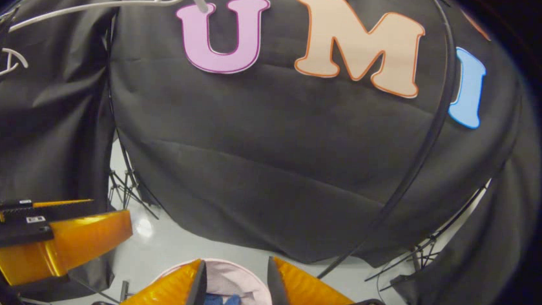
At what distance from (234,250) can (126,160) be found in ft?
2.74

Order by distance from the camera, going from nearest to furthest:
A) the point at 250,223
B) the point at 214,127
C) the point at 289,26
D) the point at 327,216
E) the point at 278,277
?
the point at 278,277
the point at 289,26
the point at 214,127
the point at 327,216
the point at 250,223

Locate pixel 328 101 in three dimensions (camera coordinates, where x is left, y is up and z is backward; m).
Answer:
(-0.157, 0.158, -0.526)

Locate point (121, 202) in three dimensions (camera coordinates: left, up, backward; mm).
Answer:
(899, -323, -971)

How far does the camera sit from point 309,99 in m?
0.53

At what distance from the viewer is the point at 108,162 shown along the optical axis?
2.322 feet

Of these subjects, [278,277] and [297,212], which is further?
[297,212]

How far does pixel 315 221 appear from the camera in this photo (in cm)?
76.1

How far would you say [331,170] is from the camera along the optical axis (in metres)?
0.63

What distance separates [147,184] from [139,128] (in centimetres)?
35.9

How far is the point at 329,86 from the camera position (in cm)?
50.4

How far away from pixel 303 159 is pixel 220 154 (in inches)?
10.85

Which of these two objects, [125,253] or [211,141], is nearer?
[211,141]

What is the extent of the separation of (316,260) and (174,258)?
804 mm

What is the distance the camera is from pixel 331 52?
447 millimetres

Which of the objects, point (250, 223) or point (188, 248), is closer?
point (250, 223)

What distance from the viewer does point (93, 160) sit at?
24.23 inches

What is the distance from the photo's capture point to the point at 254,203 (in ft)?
2.52

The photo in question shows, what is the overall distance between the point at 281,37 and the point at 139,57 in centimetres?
49.2

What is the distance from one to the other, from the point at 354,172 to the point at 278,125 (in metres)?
0.29

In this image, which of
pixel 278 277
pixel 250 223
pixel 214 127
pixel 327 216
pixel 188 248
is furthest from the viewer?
pixel 188 248

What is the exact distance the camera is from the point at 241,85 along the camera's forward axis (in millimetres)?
549

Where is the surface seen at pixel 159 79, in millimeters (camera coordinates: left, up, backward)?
(354, 295, -581)
